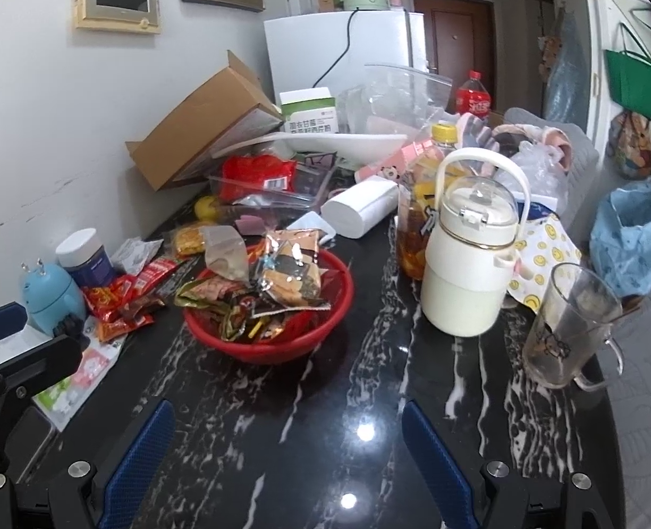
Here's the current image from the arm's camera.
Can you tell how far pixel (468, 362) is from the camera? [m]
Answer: ~0.313 m.
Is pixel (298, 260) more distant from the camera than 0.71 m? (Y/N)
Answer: N.
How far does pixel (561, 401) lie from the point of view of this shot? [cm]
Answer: ~25.8 cm.
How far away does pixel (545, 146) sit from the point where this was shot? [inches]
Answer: ~18.3 in.
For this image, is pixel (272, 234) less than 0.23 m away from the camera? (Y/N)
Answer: N.
